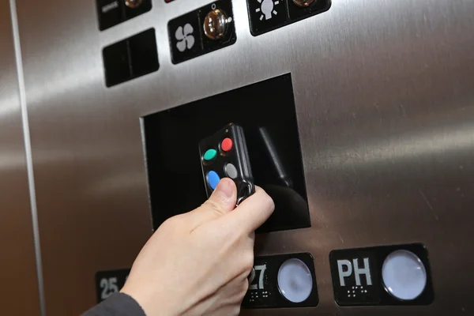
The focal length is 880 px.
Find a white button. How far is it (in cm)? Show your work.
Pixel: (404, 275)
Edges: (394, 251), (413, 299)
Span in the image = sqrt((413 - 394)**2 + (299 - 251)**2) = 52 px
Physical span ~ 3.5 cm
Depth = focal length * physical span / span in the image = 880 * 3.5 / 52 = 59.2 cm
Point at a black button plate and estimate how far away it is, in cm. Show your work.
Pixel: (372, 276)
Edges: (331, 274), (430, 276)
Span in the image = sqrt((430 - 331)**2 + (276 - 274)**2) = 99 px
Physical span ~ 7.0 cm
Depth = focal length * physical span / span in the image = 880 * 7.0 / 99 = 62.2 cm
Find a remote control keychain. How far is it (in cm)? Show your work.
Pixel: (227, 161)
Edges: (218, 131), (238, 204)
Span in the image = sqrt((238 - 218)**2 + (204 - 131)**2) = 76 px
Physical span ~ 5.8 cm
Depth = focal length * physical span / span in the image = 880 * 5.8 / 76 = 67.2 cm
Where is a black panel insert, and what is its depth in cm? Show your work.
Pixel: (261, 147)
Edges: (146, 156), (299, 145)
Span in the image = sqrt((299 - 146)**2 + (156 - 145)**2) = 153 px
Physical span ~ 12.0 cm
Depth = focal length * physical span / span in the image = 880 * 12.0 / 153 = 69.0 cm
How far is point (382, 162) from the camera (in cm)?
61.2
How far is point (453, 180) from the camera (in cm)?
58.7
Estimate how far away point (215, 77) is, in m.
0.698
